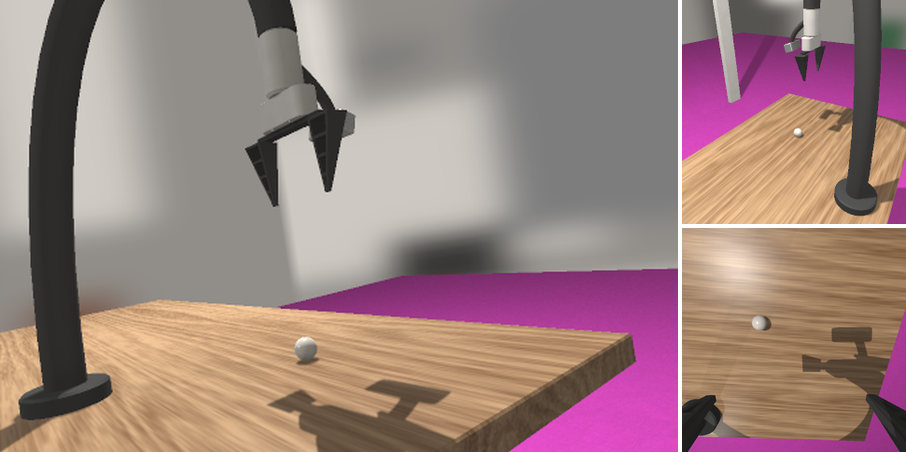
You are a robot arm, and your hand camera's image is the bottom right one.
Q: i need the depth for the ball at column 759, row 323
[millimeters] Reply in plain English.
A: The ball at column 759, row 323 lies at roughly 223 mm from the camera.
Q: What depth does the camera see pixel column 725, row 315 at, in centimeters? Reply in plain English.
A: Pixel column 725, row 315 is at a depth of 24.3 cm.
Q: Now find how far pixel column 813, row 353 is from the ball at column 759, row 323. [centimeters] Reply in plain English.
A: The distance from the ball at column 759, row 323 to pixel column 813, row 353 is 12.4 cm.
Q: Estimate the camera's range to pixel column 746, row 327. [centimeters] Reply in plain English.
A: Pixel column 746, row 327 sits 25.1 cm from the camera.
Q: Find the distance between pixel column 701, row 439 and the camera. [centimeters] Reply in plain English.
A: In camera coordinates, pixel column 701, row 439 has a depth of 116.5 cm.
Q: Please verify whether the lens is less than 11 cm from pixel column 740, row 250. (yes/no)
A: No.
